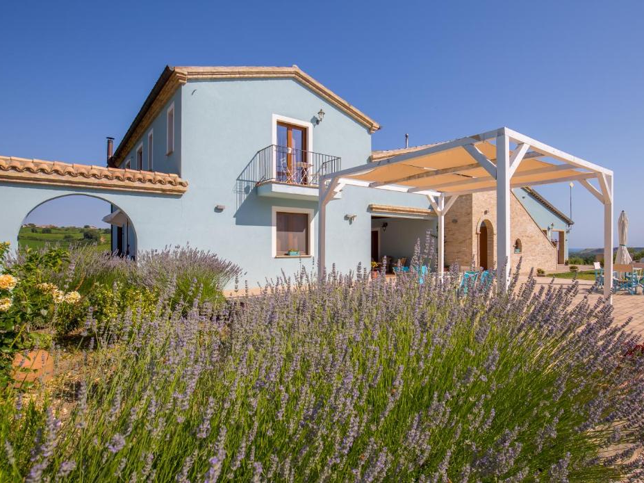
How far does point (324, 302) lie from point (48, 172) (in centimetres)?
790

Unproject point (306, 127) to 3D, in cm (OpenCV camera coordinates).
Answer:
(-53, -398, 1216)

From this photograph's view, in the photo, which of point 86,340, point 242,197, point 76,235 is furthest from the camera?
point 76,235

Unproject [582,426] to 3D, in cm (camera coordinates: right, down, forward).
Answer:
(122, 87, 164)

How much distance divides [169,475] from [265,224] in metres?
10.1

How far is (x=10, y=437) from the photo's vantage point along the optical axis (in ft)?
4.19

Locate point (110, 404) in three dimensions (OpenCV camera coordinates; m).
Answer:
(-0.91, 0.70, 1.49)

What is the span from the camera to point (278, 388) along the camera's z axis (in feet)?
5.14

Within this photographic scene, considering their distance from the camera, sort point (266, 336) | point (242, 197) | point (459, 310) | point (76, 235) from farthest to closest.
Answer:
point (76, 235) > point (242, 197) > point (459, 310) > point (266, 336)

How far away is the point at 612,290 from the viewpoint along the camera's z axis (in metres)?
3.52

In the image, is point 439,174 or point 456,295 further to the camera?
point 439,174

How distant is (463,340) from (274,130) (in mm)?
10445

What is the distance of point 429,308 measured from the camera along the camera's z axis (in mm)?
2635

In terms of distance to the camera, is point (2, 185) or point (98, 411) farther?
point (2, 185)

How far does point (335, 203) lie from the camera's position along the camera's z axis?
40.9ft

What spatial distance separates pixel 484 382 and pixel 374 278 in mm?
1902

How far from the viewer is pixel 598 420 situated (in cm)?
169

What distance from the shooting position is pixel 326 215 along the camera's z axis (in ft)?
40.3

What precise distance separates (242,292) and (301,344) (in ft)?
25.7

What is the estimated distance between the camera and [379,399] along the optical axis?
5.70 ft

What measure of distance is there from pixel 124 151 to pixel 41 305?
16.7m

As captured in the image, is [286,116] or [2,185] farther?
[286,116]

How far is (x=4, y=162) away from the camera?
24.2 feet
